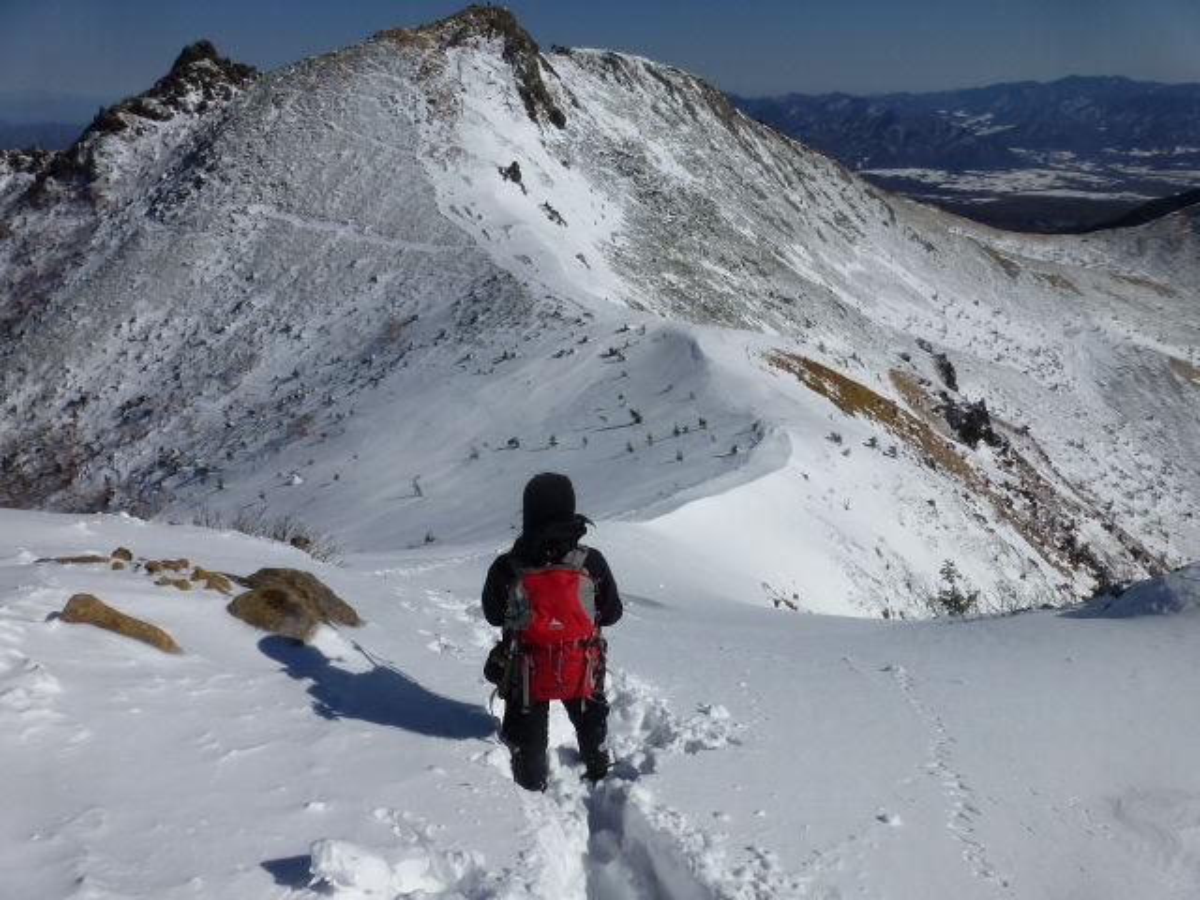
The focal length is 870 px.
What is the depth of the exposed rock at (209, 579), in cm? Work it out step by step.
Endpoints: (191, 574), (232, 587)
Real size: about 28.6 cm
Apparent size = sqrt((232 - 191)^2 + (587 - 574)^2) = 43 px
Distance = focal length * real size / apparent size = 870 * 28.6 / 43 = 578.7 cm
